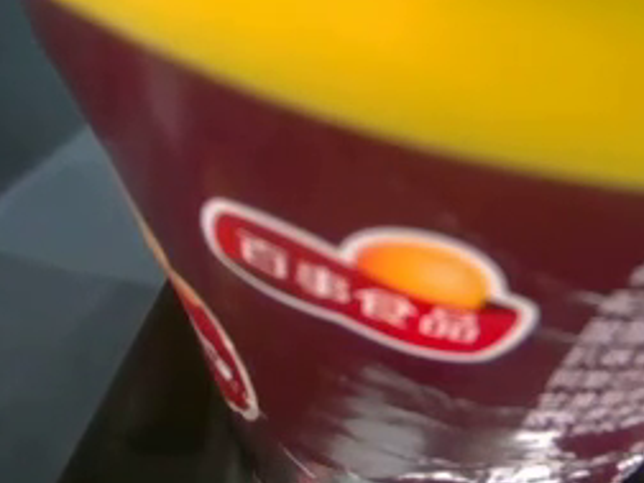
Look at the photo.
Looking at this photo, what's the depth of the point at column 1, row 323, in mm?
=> 255mm
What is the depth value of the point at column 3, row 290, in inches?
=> 10.3in
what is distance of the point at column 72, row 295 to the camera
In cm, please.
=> 26.4cm
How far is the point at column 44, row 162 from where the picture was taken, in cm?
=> 28.8cm
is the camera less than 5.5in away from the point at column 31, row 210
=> no
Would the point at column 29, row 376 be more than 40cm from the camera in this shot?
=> no
